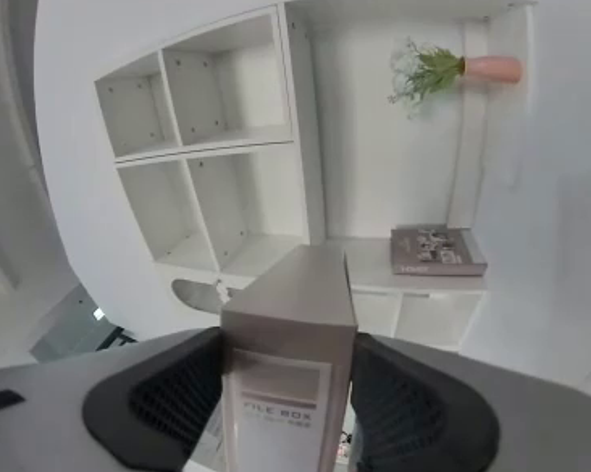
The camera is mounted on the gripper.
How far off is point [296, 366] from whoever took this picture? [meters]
0.096
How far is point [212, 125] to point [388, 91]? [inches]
21.3
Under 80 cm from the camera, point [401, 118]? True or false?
true
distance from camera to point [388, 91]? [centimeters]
60.3
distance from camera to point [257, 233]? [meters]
1.004
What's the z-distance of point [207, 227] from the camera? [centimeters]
73.3
